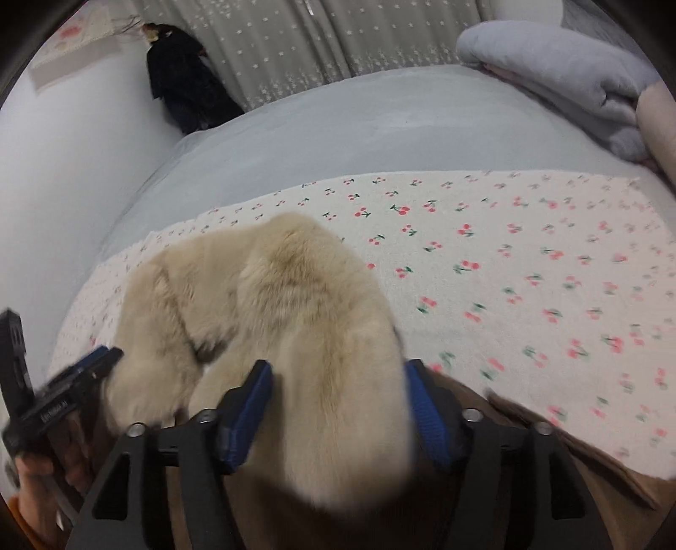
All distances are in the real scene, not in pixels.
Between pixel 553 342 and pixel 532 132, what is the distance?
375 mm

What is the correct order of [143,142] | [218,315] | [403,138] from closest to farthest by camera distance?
1. [218,315]
2. [403,138]
3. [143,142]

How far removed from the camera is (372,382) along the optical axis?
0.104 meters

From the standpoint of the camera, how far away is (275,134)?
1.518ft

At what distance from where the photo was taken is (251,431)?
0.079 metres

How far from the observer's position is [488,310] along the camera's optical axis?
13.8 centimetres

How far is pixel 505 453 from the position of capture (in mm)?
55

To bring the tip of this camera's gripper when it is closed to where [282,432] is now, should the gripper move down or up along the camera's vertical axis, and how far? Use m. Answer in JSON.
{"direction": "down", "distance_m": 0.027}

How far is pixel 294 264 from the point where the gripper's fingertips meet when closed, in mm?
60

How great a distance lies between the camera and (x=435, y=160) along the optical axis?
25.7 centimetres

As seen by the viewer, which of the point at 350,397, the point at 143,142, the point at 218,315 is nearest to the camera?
the point at 350,397

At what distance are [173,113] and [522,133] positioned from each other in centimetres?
205.9

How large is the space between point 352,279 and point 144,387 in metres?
0.147

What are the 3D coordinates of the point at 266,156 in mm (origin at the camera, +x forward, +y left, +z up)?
(388, 123, 237)

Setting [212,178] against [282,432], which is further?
[212,178]

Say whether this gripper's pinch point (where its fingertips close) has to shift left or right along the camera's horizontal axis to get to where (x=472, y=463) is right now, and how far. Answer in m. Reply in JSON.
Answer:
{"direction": "right", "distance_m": 0.034}

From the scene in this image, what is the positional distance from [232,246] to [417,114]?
39.2 cm

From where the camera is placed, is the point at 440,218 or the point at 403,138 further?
the point at 403,138

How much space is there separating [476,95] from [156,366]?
2.281 ft

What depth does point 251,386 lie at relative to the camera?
0.091 metres

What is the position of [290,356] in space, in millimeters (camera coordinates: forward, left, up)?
(124, 24, -30)

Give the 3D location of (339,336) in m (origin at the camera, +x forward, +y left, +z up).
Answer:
(0.119, -0.001, -0.019)

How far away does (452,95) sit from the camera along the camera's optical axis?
15.80 inches

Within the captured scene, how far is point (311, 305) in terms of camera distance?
130mm

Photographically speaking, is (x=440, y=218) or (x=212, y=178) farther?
(x=212, y=178)

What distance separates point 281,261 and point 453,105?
48.0 centimetres

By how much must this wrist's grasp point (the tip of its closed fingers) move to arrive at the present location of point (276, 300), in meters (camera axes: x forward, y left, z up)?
(0.007, 0.034, 0.034)
